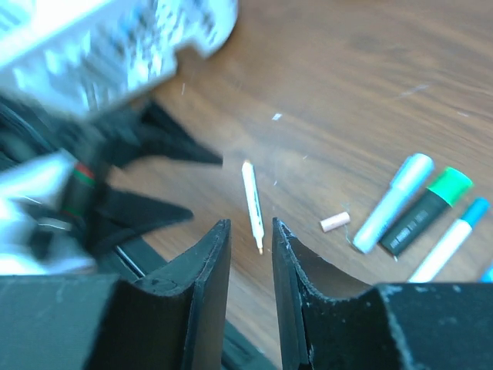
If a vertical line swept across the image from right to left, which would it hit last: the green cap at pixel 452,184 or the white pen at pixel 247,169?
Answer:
The white pen
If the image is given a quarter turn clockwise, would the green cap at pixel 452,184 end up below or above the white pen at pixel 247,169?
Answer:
Below
